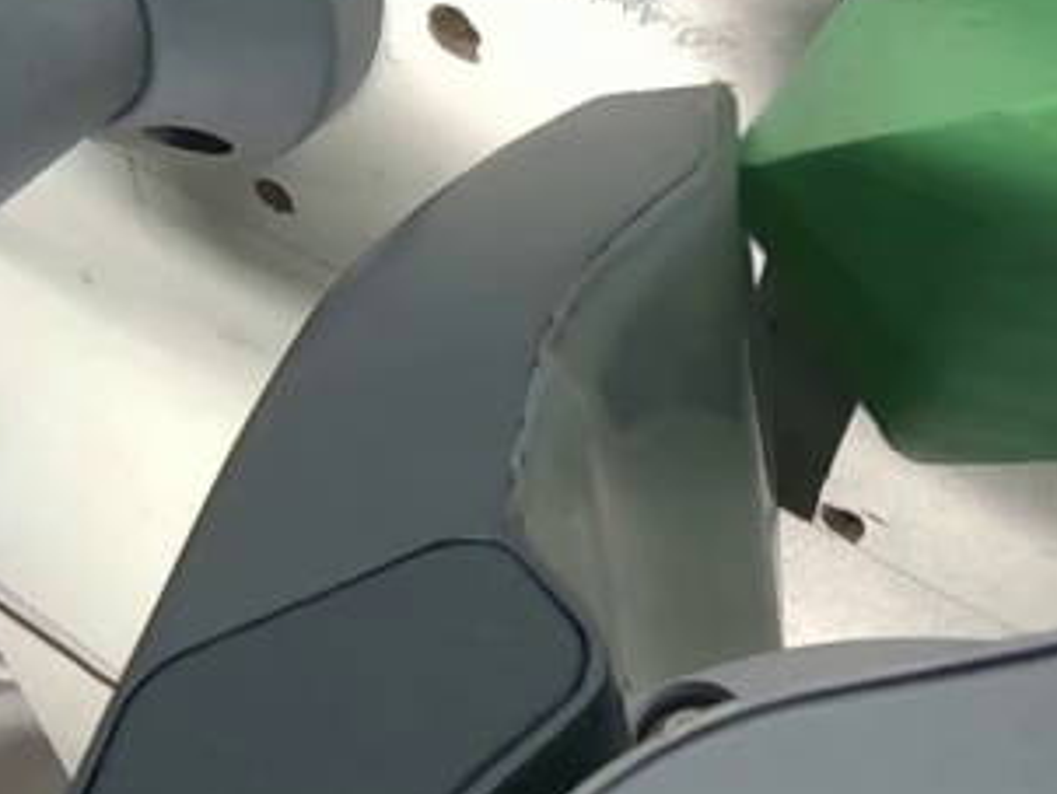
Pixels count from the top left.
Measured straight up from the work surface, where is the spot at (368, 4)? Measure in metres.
0.000
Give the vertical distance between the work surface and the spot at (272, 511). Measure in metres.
0.095
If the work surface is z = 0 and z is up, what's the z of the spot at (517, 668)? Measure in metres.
0.099
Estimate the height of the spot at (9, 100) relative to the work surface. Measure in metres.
0.046
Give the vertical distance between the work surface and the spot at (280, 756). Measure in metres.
0.107
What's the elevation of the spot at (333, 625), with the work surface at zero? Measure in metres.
0.100
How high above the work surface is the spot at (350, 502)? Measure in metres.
0.093
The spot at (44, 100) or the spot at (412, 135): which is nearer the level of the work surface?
spot at (412, 135)
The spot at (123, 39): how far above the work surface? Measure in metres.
0.028
